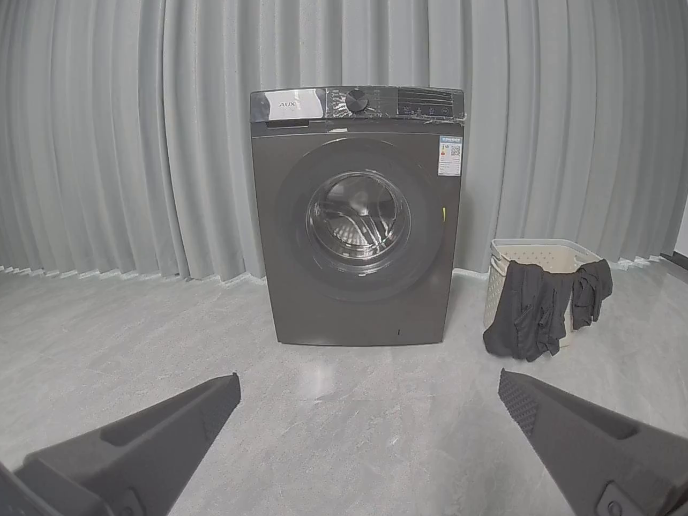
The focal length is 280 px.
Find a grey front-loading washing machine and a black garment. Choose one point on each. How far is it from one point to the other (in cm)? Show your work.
Grey front-loading washing machine: at (354, 168), depth ≈ 73.9 cm
Black garment: at (526, 328), depth ≈ 73.9 cm
Offset across the image ≈ 68.5 cm
Depth offset = 73.9 - 73.9 = 0.0 cm
Straight-line distance = sqrt(offset across the image^2 + depth offset^2) = sqrt(68.5^2 + 0.0^2) = 68.5 cm
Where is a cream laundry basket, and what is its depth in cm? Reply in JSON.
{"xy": [554, 254], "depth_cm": 98.5}
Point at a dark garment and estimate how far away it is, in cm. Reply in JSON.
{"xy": [594, 282], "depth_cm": 72.9}
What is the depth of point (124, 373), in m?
0.726
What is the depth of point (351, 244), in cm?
82.3
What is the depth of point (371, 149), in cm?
72.7
